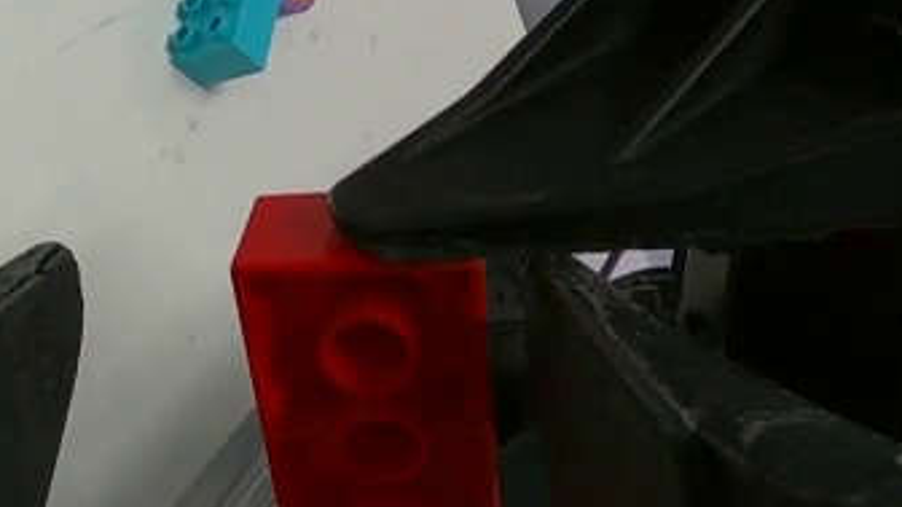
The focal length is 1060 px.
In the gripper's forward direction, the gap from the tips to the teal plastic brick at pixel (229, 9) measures 20.9 cm.
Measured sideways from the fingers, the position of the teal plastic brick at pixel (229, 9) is 3.6 cm left.
